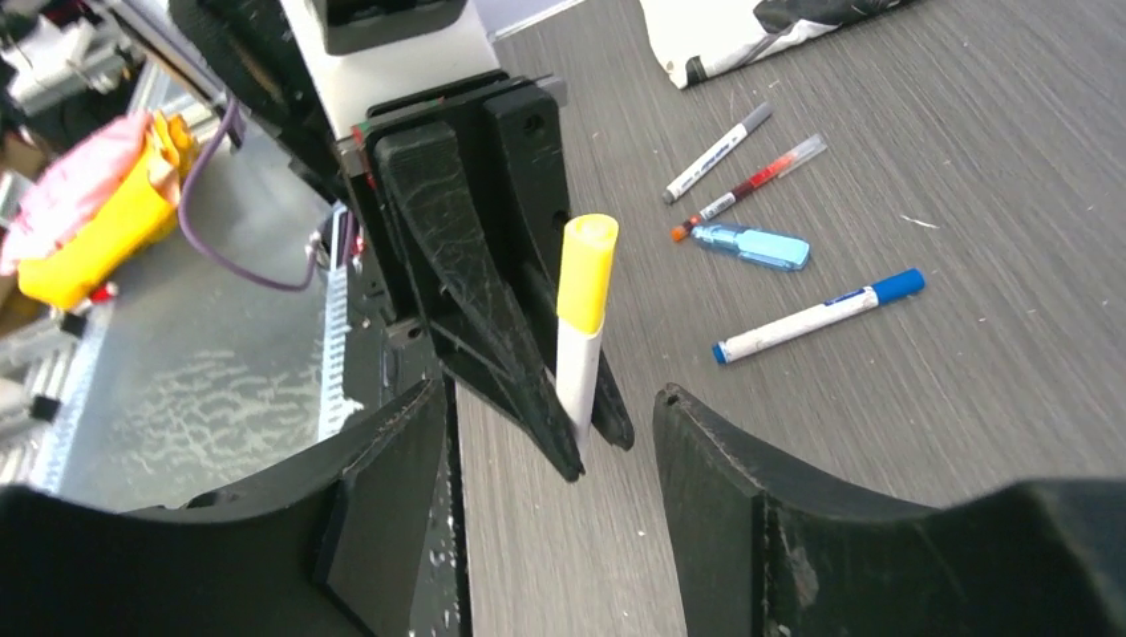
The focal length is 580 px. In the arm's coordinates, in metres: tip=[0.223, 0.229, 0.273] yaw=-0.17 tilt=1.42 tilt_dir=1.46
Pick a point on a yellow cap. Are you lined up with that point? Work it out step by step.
Yellow cap: pixel (592, 228)
Going straight down, the gripper lands at: (679, 553)
Offset right in the picture: about 0.022 m (measured in the arm's xy plane; from this camera angle, the point appears left of the landing spot)
Offset up in the picture: about 0.025 m
Picture right, in the arm's axes = (cos(yaw), sin(yaw)) = (cos(-0.17), sin(-0.17)) = (0.986, -0.169)
Picture up, in the arm's axes = (-sin(yaw), cos(yaw)) = (0.169, 0.986)
Move = offset right * picture right + offset up * picture up = 0.022 * (0.986, -0.169) + 0.025 * (0.169, 0.986) = (0.026, 0.021) m
Target = tip + move = (0.223, 0.229) + (0.026, 0.021) = (0.249, 0.250) m
Length of the move = sqrt(0.026^2 + 0.021^2) = 0.033 m
Lined up (within 0.02 m)? 0.033 >= 0.02, so no
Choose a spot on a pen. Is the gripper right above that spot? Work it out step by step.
Pen: pixel (764, 112)
Going straight down, the gripper lands at: (679, 553)
Offset right in the picture: about 0.113 m
Offset up in the picture: about 0.345 m
Picture right, in the arm's axes = (cos(yaw), sin(yaw)) = (cos(-0.17), sin(-0.17)) = (0.986, -0.169)
Picture up, in the arm's axes = (-sin(yaw), cos(yaw)) = (0.169, 0.986)
Move = offset right * picture right + offset up * picture up = 0.113 * (0.986, -0.169) + 0.345 * (0.169, 0.986) = (0.170, 0.321) m
Target = tip + move = (0.223, 0.229) + (0.170, 0.321) = (0.393, 0.550) m
Length of the move = sqrt(0.170^2 + 0.321^2) = 0.363 m
Lined up (within 0.02 m)? 0.363 >= 0.02, so no
